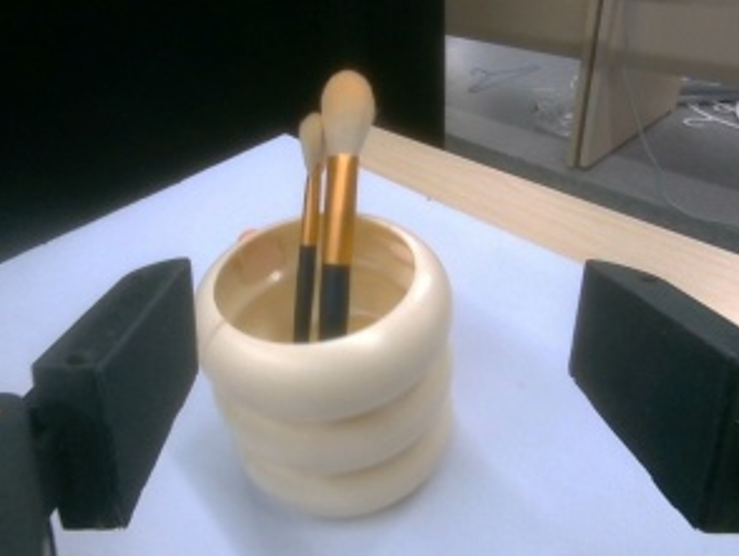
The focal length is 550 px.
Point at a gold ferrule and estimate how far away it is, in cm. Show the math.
Pixel: (343, 162)
Endpoints: (336, 262), (344, 154)
Apparent size = √((344 - 336)² + (262 - 154)²) = 108 px
True size ≈ 4.4 cm
Distance from the camera = focal length · true size / apparent size = 550 · 4.4 / 108 = 22.4 cm
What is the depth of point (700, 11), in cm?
122.5
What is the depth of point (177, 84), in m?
0.506
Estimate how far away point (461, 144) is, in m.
1.891
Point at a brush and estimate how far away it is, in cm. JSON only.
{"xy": [348, 101], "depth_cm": 22.2}
